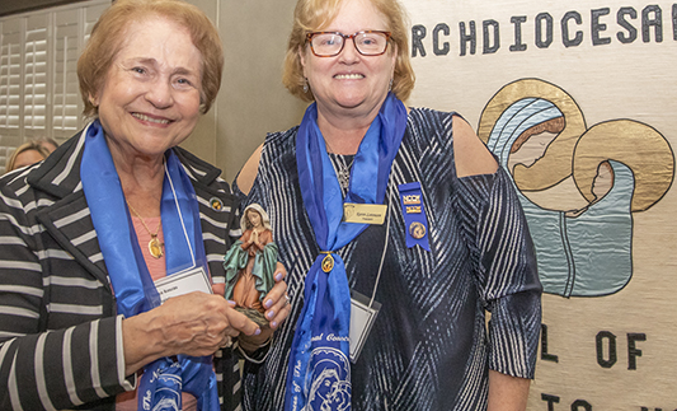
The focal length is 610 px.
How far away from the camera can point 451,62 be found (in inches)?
90.0

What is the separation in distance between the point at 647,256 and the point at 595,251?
156mm

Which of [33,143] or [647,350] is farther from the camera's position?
[33,143]

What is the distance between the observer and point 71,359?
0.98 m

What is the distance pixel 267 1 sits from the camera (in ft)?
10.9

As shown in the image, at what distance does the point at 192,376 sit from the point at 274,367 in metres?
0.27

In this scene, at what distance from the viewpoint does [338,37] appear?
1.48 metres

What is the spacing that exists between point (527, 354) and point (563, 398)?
87cm

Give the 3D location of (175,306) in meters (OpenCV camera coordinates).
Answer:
(-0.27, 0.17, 1.02)

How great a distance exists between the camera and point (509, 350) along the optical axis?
1369 mm

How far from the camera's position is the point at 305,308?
1372 mm

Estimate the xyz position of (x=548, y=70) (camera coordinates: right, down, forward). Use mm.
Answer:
(726, -466, 2120)

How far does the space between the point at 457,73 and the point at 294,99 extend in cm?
145

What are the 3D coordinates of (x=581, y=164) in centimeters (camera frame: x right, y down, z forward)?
(83, -14, 209)

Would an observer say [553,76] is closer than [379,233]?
No

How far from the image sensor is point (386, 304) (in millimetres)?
1370

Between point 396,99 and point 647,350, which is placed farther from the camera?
point 647,350

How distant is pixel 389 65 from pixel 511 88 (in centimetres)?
83

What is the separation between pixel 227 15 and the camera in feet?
10.3

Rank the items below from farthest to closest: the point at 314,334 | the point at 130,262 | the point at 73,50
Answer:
the point at 73,50
the point at 314,334
the point at 130,262

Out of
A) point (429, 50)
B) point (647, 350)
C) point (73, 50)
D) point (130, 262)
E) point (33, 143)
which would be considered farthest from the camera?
point (73, 50)

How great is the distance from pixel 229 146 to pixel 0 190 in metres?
2.15

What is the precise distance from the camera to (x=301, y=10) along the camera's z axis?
1.54 m
